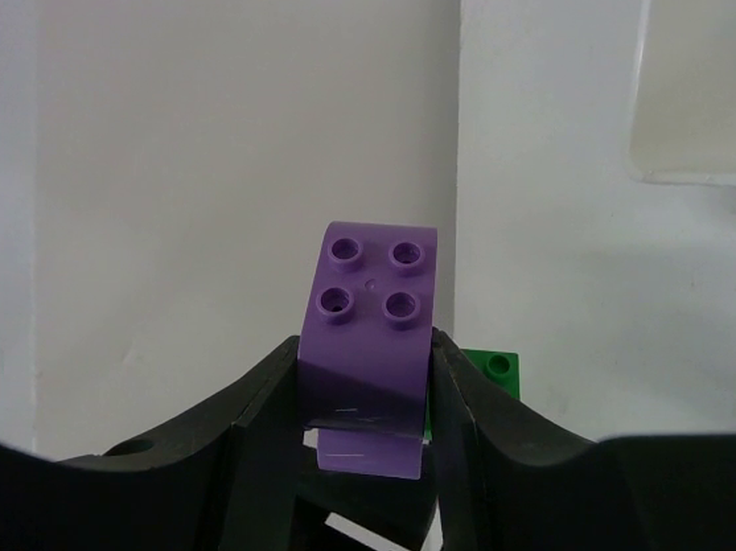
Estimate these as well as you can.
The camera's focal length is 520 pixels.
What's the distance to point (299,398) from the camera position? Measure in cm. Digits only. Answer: 12.4
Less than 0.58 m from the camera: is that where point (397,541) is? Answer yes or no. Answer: Yes
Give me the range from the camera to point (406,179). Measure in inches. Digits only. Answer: 30.1
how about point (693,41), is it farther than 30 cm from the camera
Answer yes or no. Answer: No
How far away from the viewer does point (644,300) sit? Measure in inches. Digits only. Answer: 13.7
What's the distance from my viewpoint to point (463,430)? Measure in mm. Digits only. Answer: 79
